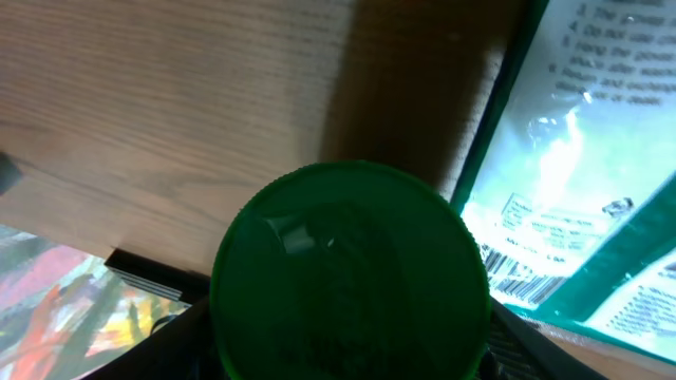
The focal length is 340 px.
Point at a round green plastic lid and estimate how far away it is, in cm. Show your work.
Pixel: (349, 268)
Endpoints: (213, 270), (484, 270)
Apparent size = 484 - 213 = 271 px
Physical size ~ 6.2 cm
Depth = focal length * physical size / apparent size = 340 * 6.2 / 271 = 7.8 cm
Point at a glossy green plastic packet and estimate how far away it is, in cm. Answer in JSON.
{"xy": [559, 137], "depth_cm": 9.6}
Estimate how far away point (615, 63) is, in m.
0.077
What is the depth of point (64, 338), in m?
0.769
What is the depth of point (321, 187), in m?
0.081
